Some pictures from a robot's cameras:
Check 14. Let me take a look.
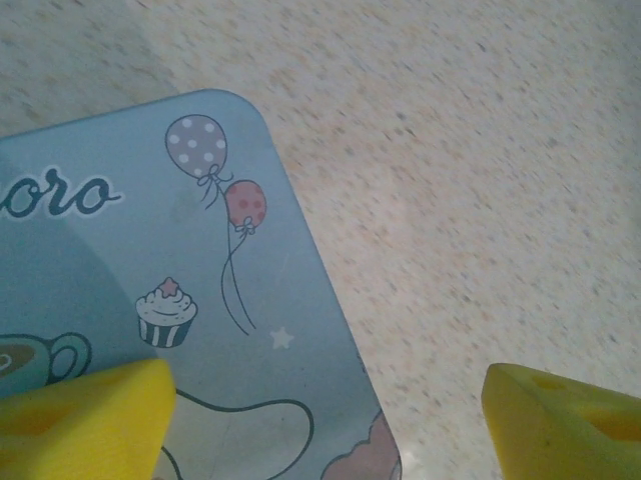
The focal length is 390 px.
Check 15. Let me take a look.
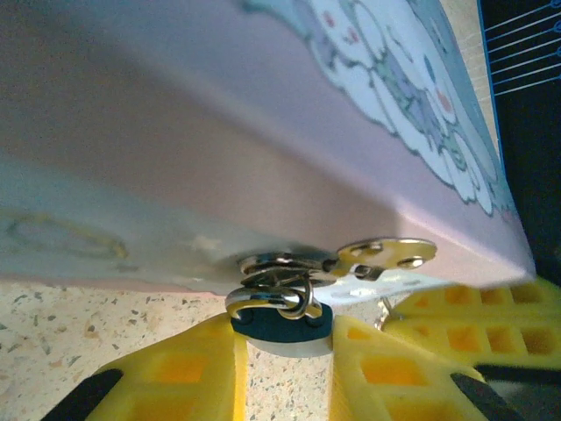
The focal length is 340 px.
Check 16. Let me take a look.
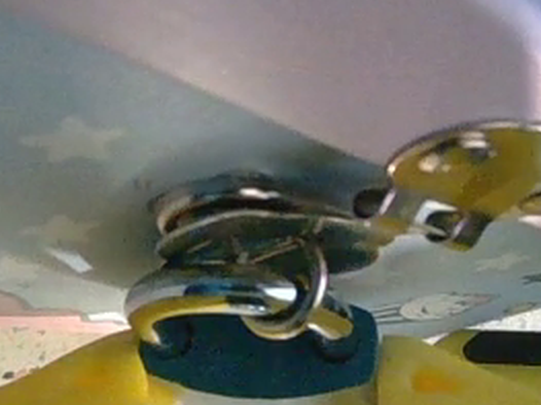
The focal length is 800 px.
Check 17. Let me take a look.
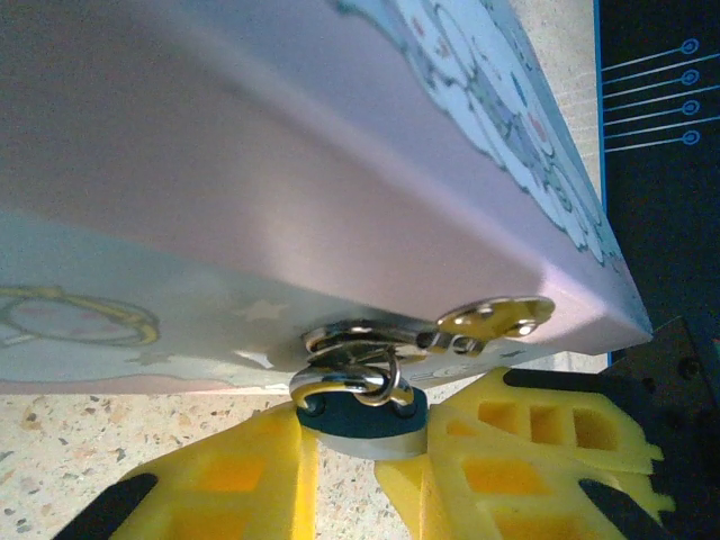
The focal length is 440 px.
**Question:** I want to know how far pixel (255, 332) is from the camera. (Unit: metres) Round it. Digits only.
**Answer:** 0.07

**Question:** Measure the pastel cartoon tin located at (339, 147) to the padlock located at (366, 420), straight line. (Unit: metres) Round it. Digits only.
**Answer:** 0.06

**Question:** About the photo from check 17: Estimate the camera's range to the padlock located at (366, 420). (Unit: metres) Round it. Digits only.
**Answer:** 0.08

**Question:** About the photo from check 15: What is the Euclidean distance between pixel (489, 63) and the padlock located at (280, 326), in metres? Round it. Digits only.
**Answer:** 0.69

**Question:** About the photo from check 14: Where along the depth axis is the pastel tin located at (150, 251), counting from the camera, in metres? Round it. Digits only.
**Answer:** 0.09

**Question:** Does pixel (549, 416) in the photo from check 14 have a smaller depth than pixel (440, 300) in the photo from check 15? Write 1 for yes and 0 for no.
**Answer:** 1

